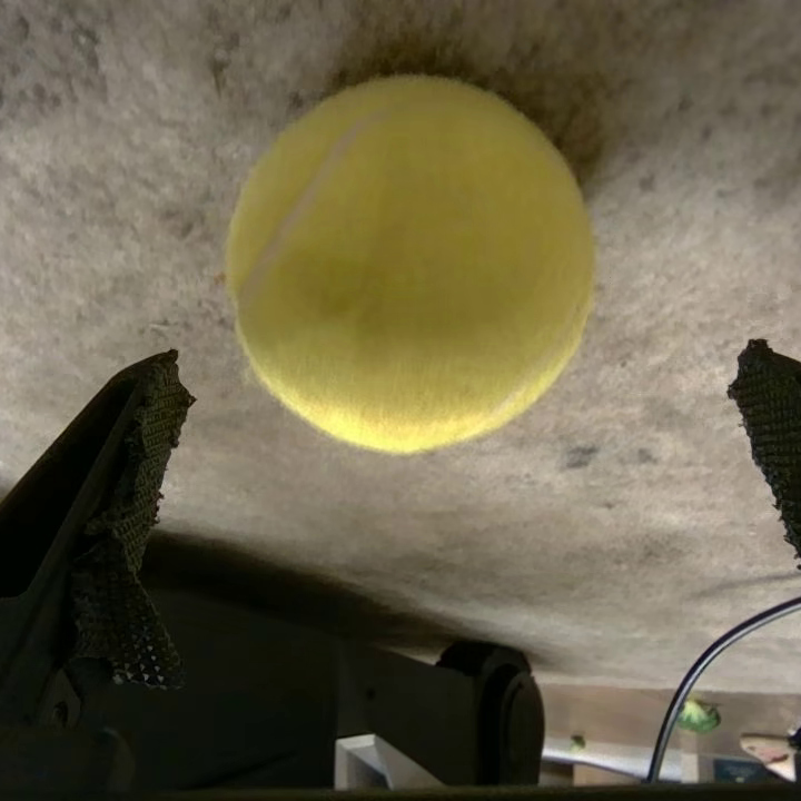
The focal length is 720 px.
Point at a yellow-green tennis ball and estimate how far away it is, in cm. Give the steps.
Position in the image: (414, 240)
Edges: (364, 85), (456, 441)
Span in pixels = √((456 − 364)² + (441 − 85)²) = 368 px
Real span ≈ 6.0 cm
Depth = focal length × real span / span in pixels = 720 × 6.0 / 368 = 11.7 cm
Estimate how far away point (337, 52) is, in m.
0.128
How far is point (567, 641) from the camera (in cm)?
58.5
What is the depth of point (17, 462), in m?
0.371
